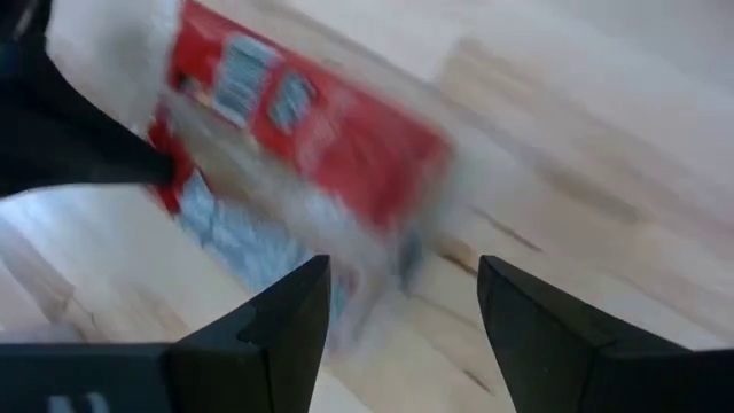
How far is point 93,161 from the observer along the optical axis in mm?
190

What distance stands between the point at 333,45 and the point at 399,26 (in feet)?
0.106

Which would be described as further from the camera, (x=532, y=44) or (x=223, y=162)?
(x=223, y=162)

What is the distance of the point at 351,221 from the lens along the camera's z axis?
173 mm

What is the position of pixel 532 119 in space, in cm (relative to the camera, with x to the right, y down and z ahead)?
(6.4, -3.5, 14.5)

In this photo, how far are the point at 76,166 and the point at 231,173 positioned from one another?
7.6 cm

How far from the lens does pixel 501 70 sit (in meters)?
0.149

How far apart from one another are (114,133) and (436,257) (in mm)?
180

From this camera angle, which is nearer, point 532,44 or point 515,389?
point 515,389

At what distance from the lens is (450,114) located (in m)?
0.157

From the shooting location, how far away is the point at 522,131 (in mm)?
146

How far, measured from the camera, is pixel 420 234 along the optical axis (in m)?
0.162

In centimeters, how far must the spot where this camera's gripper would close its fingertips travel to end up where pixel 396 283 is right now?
5.7

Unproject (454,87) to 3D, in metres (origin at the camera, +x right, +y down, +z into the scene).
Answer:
(0.036, -0.051, 0.156)

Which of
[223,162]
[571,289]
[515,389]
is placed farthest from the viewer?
[223,162]

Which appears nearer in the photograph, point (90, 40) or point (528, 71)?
point (528, 71)

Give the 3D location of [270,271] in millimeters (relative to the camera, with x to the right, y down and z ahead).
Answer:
(-50, 32, 189)

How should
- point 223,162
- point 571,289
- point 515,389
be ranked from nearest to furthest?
point 515,389 < point 571,289 < point 223,162

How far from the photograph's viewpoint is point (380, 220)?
0.547 ft

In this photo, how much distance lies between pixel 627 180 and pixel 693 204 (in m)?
0.021

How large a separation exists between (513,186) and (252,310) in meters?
0.114

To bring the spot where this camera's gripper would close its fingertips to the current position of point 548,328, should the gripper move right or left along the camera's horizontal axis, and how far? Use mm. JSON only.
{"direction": "right", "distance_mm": 24}

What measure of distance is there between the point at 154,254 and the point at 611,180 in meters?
0.234

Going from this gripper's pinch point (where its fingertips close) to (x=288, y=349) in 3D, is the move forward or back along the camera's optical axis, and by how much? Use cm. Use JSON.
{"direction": "back", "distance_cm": 4.1}

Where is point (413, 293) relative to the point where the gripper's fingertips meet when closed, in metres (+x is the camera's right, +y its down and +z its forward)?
(0.009, 0.018, 0.053)

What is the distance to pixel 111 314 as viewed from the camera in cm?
23.1

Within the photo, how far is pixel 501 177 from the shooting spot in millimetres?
149
